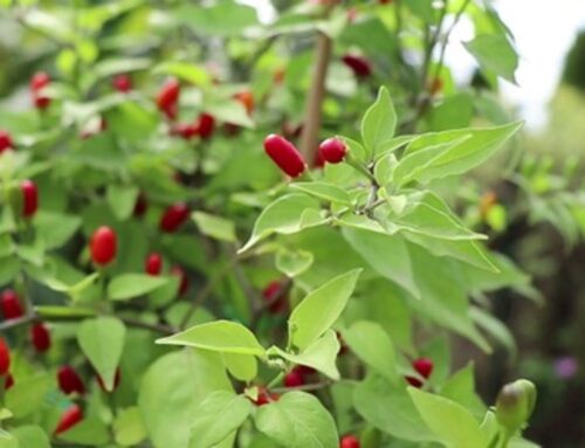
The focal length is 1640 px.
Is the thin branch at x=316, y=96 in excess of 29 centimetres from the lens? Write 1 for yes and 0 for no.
1
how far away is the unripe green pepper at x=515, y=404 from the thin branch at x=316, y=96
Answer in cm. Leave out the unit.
28.0
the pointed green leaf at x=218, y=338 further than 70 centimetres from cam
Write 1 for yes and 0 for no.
0
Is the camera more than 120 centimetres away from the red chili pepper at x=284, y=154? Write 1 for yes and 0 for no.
0
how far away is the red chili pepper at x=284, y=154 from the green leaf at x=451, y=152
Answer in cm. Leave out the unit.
7.7
